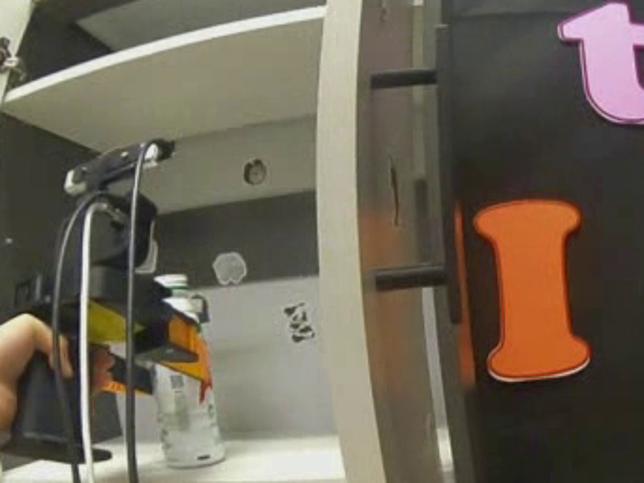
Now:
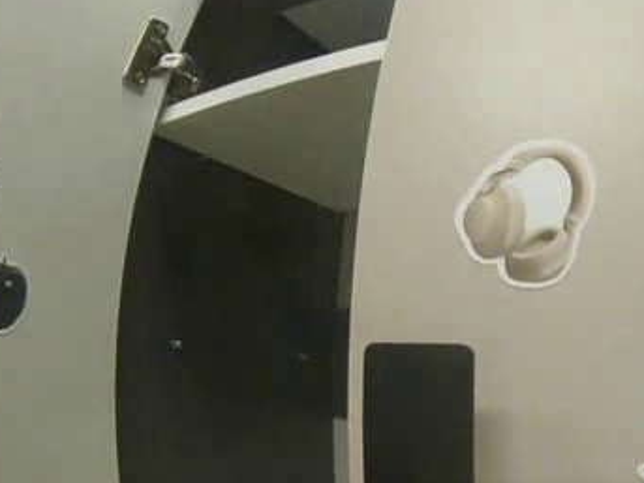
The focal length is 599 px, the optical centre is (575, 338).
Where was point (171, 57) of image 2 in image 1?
[11, 60]
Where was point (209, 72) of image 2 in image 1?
[31, 68]
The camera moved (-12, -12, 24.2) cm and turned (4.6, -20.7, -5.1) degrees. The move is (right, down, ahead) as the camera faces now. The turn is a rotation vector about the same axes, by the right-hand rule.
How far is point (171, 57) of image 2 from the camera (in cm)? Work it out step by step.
Same point in image 1: (11, 60)
Lens distortion: too large to triangulate
Depth by eye ≈ 28.8 cm
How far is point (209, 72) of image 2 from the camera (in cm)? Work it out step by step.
Same point in image 1: (31, 68)
Lens distortion: too large to triangulate
Depth by eye ≈ 32.9 cm
